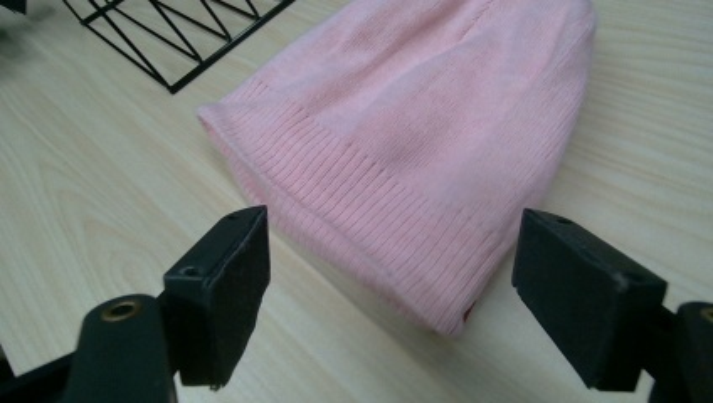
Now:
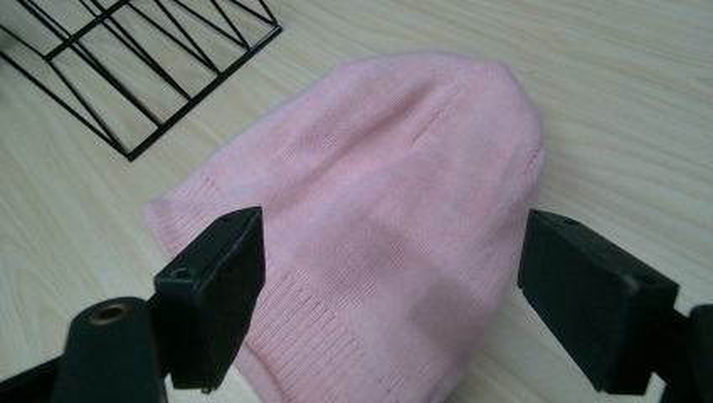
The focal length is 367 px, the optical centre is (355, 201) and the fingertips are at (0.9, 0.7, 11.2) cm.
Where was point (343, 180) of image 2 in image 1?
[394, 74]
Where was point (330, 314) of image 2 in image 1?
[394, 181]
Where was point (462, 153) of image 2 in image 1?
[509, 40]
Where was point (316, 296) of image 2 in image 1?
[381, 162]
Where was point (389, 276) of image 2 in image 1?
[450, 142]
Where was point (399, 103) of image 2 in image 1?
[446, 2]
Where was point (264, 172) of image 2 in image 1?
[319, 67]
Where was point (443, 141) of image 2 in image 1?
[490, 32]
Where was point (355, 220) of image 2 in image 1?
[417, 92]
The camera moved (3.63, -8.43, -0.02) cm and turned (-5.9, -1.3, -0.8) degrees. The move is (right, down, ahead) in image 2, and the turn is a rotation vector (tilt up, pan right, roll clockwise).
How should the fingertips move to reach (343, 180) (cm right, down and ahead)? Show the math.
In image 1: (394, 74)
Lens distortion: small
Corrected for the turn = (394, 74) rotated by (5.9, 1.3, 0.8) degrees = (406, 30)
Parallax in y = 30 - 180 = -150 px
Pixels from centre = 30 - 201 = -171 px
Depth = (focal length * move down - pixels from centre * move ahead) / parallax = (367 * (-8.43) - (-171) * (-0.02)) / (-150) = (-3093.81 - 3.42) / (-150) = -3097.23 / (-150) = 20.6 cm
Right of the camera = (x - centre x) * depth / focal length = (343 - 355) * 20.6 / 367 = -0.7 cm
Down from the camera = (y - centre y) * depth / focal length = (180 - 201) * 20.6 / 367 = -1.2 cm
From the fingertips = (right, down, depth) - fingertips = (-0.7, -1.2, 20.6) - (0.9, 0.7, 11.2) = (-1.6, -1.9, 9.4) cm
Between the fingers? no
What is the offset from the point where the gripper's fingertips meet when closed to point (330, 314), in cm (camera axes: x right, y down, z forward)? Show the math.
In image 1: (394, 181)
Lens distortion: small
Corrected for the turn = (394, 181) rotated by (5.9, 1.3, 0.8) degrees = (403, 143)
Parallax in y = 143 - 314 = -171 px
Pixels from centre = 143 - 201 = -58 px
Depth = (focal length * move down - pixels from centre * move ahead) / parallax = (367 * (-8.43) - (-58) * (-0.02)) / (-171) = (-3093.81 - 1.16) / (-171) = -3094.97 / (-171) = 18.1 cm
Right of the camera = (x - centre x) * depth / focal length = (330 - 355) * 18.1 / 367 = -1.2 cm
Down from the camera = (y - centre y) * depth / focal length = (314 - 201) * 18.1 / 367 = 5.6 cm
From the fingertips = (right, down, depth) - fingertips = (-1.2, 5.6, 18.1) - (0.9, 0.7, 11.2) = (-2.1, 4.9, 6.9) cm
Between the fingers? no
